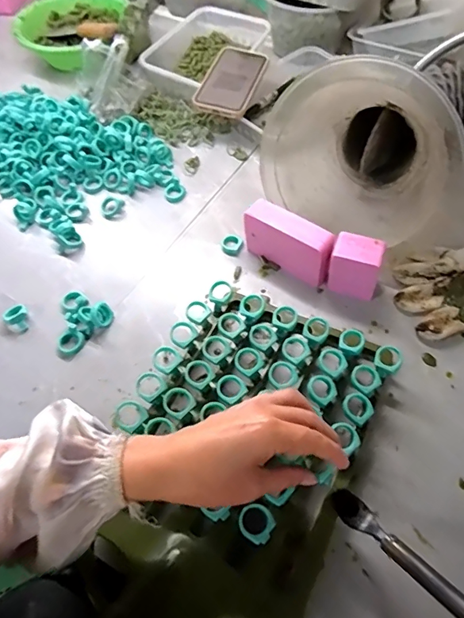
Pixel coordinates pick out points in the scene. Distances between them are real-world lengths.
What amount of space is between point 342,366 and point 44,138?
543mm

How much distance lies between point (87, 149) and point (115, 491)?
52.7 cm

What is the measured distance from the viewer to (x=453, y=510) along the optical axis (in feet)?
1.31

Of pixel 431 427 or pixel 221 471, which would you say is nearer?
pixel 221 471

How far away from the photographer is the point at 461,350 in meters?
0.48

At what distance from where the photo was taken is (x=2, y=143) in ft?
2.30

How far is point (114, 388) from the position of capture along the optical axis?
1.634ft

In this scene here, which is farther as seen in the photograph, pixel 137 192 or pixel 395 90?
pixel 137 192

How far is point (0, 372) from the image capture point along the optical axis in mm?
525

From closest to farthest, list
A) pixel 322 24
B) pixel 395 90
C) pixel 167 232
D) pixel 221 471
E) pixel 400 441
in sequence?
pixel 221 471 → pixel 400 441 → pixel 395 90 → pixel 167 232 → pixel 322 24

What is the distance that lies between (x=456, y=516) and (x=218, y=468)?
0.24 meters

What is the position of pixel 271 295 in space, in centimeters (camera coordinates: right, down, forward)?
(4.9, -1.6, 54.4)

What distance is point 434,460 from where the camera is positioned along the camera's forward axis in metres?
0.42

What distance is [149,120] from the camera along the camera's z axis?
0.73m

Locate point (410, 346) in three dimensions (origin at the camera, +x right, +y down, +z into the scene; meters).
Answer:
(0.200, 0.042, 0.491)

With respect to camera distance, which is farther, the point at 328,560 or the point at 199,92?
the point at 199,92

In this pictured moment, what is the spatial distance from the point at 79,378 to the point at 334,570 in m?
0.32

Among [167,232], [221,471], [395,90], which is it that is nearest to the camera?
[221,471]

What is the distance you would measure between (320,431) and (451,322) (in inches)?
9.39

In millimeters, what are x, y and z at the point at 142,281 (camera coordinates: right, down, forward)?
(-108, -33, 574)

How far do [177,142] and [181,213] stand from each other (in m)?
0.14

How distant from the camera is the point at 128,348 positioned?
52.5cm

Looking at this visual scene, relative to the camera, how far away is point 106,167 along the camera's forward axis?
0.67m
